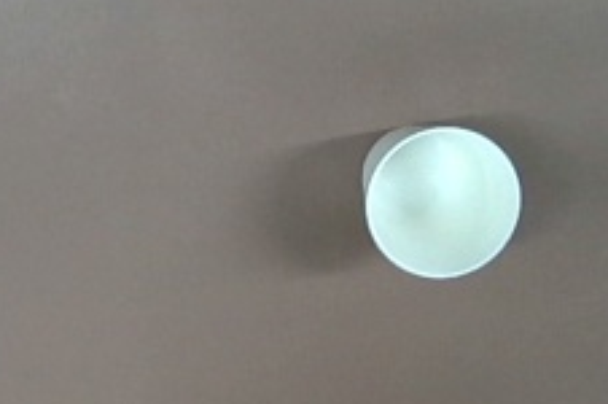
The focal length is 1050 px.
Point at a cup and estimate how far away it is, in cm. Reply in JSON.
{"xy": [439, 181], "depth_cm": 52.8}
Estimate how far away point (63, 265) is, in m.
0.620
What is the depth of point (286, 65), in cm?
59.2
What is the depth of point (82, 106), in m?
0.599
